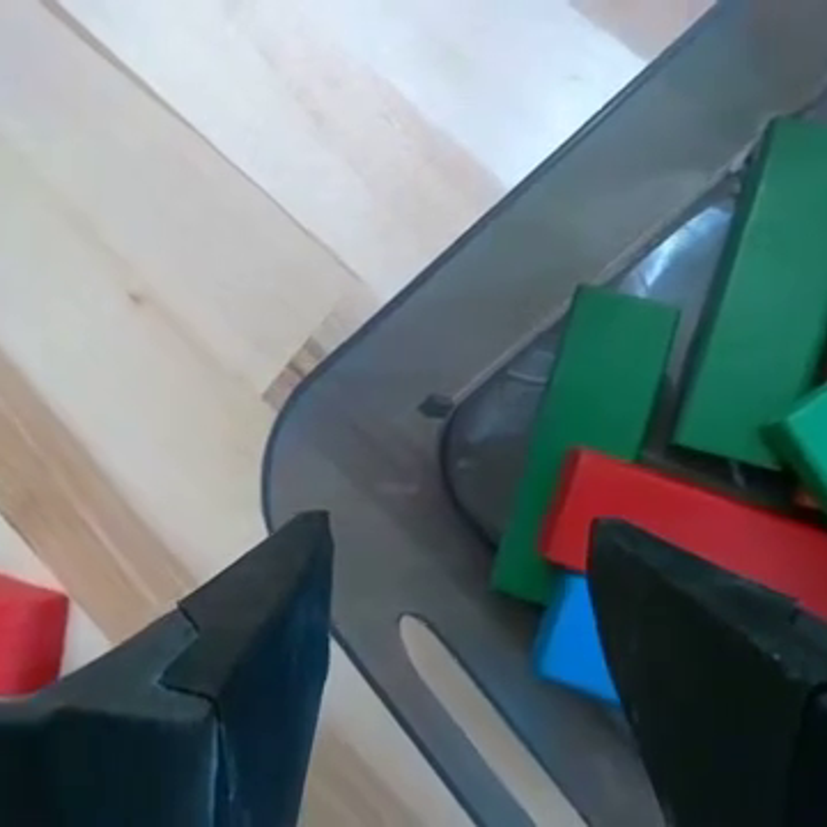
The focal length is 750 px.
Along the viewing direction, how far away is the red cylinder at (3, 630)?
That's 8.5 inches.
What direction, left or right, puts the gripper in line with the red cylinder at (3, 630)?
Should be left.
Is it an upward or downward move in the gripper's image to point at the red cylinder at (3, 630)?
Move down in the image.
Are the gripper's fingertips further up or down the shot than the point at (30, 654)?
The gripper's fingertips are further up in the shot.
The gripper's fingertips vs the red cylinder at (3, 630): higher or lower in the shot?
In the shot, the gripper's fingertips appear higher than the red cylinder at (3, 630).
